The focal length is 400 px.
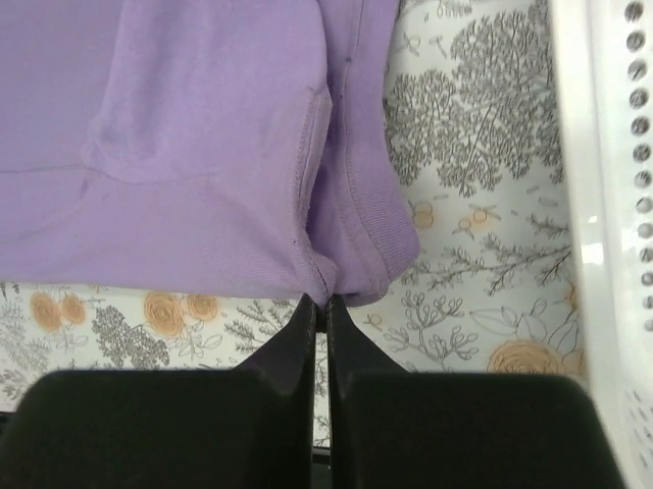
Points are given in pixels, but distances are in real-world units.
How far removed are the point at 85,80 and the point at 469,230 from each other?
0.286m

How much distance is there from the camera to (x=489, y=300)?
0.223 m

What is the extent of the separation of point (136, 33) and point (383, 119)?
0.560ft

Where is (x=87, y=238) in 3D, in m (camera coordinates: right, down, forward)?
(-0.181, -0.008, 0.300)

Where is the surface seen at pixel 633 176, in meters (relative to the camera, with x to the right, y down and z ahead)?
(0.133, -0.031, 0.172)

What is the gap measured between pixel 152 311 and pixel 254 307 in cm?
9.8

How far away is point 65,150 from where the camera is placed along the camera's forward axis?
303 mm

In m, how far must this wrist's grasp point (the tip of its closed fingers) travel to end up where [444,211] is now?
0.105

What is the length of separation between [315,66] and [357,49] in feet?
0.074

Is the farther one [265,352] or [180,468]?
[265,352]

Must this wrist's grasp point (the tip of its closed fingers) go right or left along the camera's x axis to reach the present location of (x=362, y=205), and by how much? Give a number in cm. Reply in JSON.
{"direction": "right", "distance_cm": 2.0}

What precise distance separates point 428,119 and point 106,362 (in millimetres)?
338

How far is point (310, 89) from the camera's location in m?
0.201

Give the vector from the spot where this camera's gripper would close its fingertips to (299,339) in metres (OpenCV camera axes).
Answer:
(-0.005, 0.003, -0.051)

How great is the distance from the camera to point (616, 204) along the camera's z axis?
172mm

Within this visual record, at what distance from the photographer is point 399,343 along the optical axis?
250mm

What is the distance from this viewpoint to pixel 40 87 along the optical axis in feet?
1.002

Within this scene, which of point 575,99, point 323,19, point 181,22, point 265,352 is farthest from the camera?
point 181,22

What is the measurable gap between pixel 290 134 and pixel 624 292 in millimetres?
176

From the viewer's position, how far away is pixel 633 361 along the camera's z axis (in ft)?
0.597

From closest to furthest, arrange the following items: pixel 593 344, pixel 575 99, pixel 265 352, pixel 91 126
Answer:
1. pixel 265 352
2. pixel 575 99
3. pixel 593 344
4. pixel 91 126

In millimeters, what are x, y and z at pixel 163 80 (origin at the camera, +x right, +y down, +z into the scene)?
(-105, -108, 256)

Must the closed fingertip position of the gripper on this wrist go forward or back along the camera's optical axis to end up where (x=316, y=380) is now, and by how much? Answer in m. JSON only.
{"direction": "back", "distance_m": 0.077}

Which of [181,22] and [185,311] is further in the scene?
[185,311]

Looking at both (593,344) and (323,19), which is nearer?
(593,344)

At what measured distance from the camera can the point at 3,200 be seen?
32.6cm

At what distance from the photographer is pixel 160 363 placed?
1.091ft
